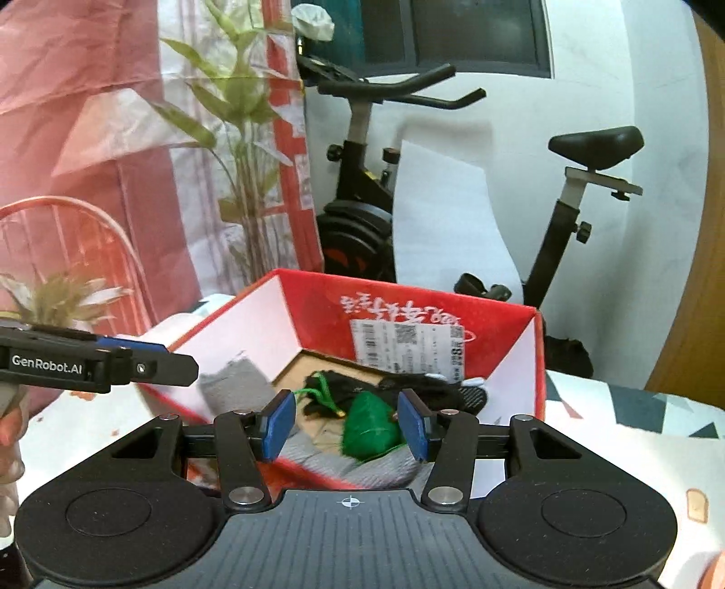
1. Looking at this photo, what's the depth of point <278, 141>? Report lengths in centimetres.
71.9 centimetres
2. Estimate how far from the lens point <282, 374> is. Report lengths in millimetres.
431 millimetres
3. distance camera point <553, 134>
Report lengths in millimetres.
775 millimetres
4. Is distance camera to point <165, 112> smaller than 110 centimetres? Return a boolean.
true
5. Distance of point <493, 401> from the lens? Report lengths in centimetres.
29.2 centimetres
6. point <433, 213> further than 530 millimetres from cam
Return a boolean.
true
